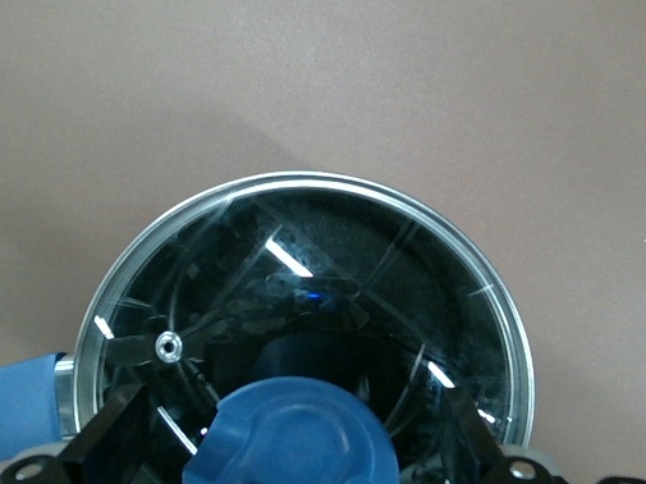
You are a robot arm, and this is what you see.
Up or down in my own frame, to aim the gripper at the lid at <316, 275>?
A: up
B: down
A: up
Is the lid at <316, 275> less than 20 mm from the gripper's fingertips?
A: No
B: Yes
A: No
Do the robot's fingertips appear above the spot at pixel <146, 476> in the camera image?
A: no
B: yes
B: yes
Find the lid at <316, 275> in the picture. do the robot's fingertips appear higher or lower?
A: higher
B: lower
B: lower
